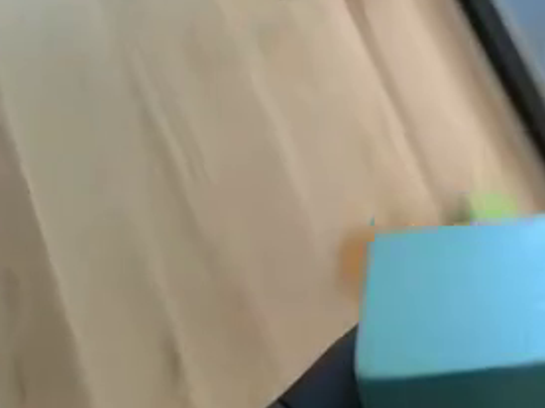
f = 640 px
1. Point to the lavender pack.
I don't see any lavender pack in this image.
2. Could you estimate how far the spot at column 335, row 218 is from the camera?
391 millimetres
